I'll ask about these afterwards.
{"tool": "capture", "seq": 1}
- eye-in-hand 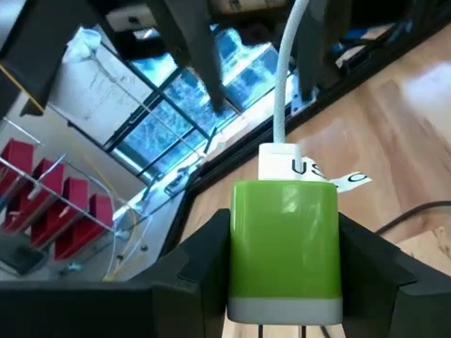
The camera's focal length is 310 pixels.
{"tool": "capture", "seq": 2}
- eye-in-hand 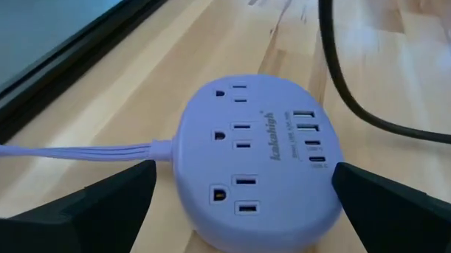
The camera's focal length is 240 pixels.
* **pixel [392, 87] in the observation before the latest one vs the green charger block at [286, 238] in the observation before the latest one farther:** pixel [392, 87] in the observation before the latest one
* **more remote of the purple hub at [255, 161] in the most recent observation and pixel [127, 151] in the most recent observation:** pixel [127, 151] in the most recent observation
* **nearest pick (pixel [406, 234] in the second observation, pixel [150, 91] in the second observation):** pixel [406, 234] in the second observation
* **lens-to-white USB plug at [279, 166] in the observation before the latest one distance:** 0.10 m
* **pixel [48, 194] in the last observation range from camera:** 0.13 m
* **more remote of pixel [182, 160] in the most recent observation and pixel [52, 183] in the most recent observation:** pixel [52, 183] in the most recent observation
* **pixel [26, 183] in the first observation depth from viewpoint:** 3.34 m
